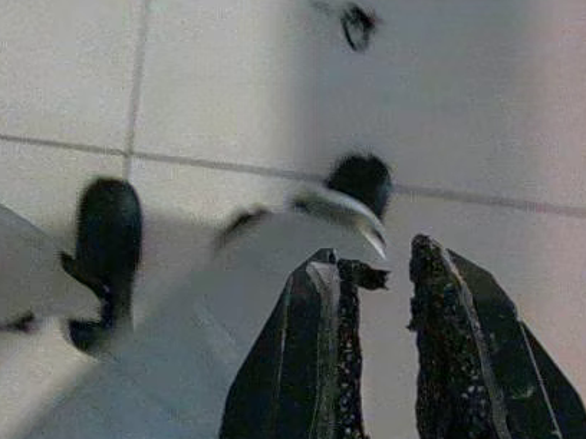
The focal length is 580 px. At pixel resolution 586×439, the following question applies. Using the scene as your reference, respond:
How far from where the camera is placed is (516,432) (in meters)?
0.067

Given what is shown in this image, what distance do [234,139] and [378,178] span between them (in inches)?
6.70

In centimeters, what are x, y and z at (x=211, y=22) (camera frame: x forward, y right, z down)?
(67.0, -9.3, -22.8)

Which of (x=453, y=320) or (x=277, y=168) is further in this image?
(x=277, y=168)

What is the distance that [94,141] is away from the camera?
66.6 cm

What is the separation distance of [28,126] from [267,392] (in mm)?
680

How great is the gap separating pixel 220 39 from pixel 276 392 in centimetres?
63.9

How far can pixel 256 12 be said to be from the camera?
2.184 ft

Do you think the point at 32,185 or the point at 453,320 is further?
the point at 32,185

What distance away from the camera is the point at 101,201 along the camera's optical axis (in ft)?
2.083

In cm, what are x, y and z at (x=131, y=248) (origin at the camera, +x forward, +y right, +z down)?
(64.0, -17.3, 3.1)

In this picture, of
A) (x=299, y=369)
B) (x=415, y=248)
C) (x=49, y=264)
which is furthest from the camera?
(x=49, y=264)

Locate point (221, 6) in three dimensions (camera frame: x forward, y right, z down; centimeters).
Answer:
(67.0, -8.2, -24.7)

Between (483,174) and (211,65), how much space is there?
330mm

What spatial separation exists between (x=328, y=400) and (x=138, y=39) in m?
0.667

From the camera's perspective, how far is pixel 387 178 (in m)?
0.611

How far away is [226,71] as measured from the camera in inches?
26.03

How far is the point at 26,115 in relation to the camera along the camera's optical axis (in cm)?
67.5

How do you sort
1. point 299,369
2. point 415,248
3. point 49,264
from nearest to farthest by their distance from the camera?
point 299,369
point 415,248
point 49,264

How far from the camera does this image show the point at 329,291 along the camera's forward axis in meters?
0.096

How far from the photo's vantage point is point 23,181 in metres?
0.679

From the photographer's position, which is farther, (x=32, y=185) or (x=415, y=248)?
(x=32, y=185)

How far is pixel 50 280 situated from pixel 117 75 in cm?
27.3
